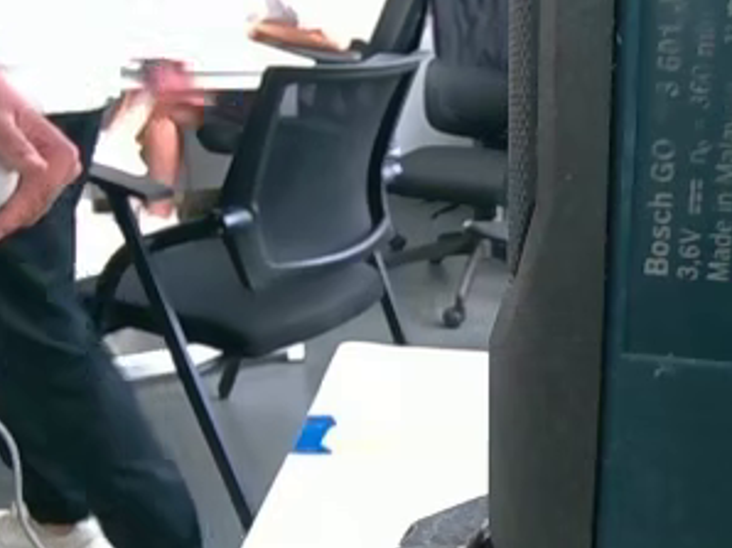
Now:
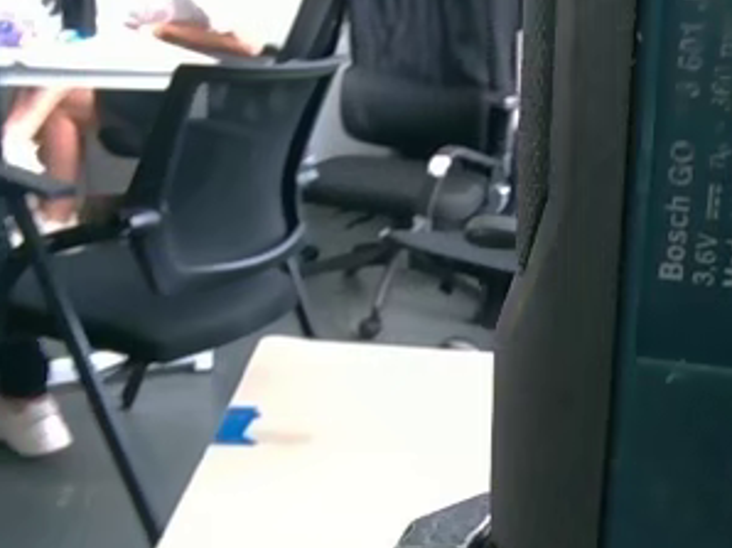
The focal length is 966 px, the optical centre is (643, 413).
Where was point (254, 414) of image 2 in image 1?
[330, 422]
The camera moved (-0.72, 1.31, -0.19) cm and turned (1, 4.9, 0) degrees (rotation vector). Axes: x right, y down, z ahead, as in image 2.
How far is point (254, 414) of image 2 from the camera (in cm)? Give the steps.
Same point in image 1: (330, 422)
Lens distortion: small
Corrected for the turn = (330, 422) rotated by (-1, -4.9, 0) degrees = (236, 439)
Disparity in y = 439 - 414 = 25 px
Pixels from centre = 439 - 413 = 26 px
Depth = (focal length × move down - pixels from centre × move ahead) / disparity = (966 × 1.31 - 26 × (-0.19)) / 25 = (1265.46 - (-4.94)) / 25 = 1270.4 / 25 = 50.8 cm
